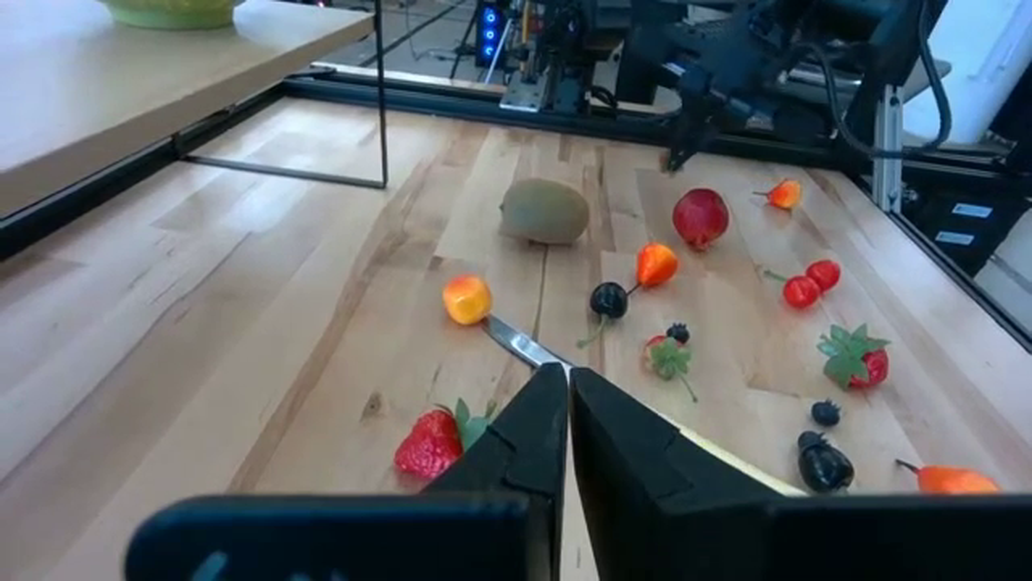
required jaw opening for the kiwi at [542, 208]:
48 millimetres
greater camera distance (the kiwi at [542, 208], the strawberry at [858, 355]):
The kiwi
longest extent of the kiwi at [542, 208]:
71 millimetres
